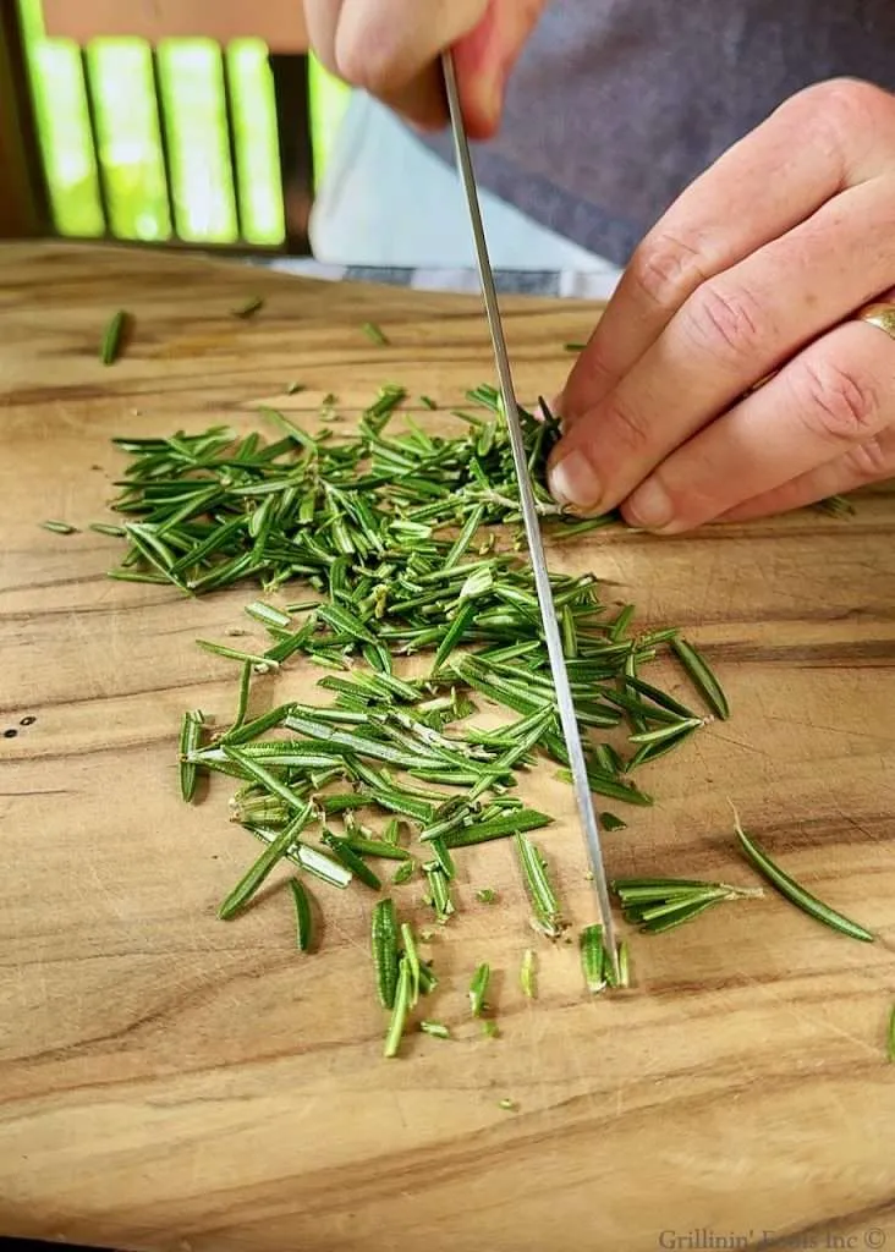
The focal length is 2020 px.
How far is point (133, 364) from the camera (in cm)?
46.1
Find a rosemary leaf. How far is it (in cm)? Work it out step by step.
Position in the image: (797, 889)
Opposite edges: (734, 822), (872, 942)
Apparent size = √((872 − 734)² + (942 − 822)²) = 183 px
Physical size ≈ 2.9 cm
Distance = focal length × physical size / apparent size = 2020 × 2.9 / 183 = 32.0 cm
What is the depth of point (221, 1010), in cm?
31.0
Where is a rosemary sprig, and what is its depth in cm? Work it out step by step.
Position in the image: (673, 899)
Opposite edges: (621, 904), (762, 893)
Apparent size = √((762 − 621)² + (904 − 893)²) = 141 px
Physical size ≈ 2.3 cm
Distance = focal length × physical size / apparent size = 2020 × 2.3 / 141 = 33.0 cm
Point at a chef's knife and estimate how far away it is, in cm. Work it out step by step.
Position in the image: (530, 522)
Opposite edges: (449, 53), (618, 979)
Apparent size = √((618 − 449)² + (979 − 53)²) = 941 px
Physical size ≈ 15.9 cm
Distance = focal length × physical size / apparent size = 2020 × 15.9 / 941 = 34.1 cm
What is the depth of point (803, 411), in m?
0.378
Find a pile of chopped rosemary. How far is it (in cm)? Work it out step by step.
Position in the image: (372, 718)
Opposite edges: (221, 427), (608, 978)
Apparent size = √((608 − 221)² + (978 − 427)²) = 673 px
Physical size ≈ 12.3 cm
Distance = focal length × physical size / apparent size = 2020 × 12.3 / 673 = 36.9 cm
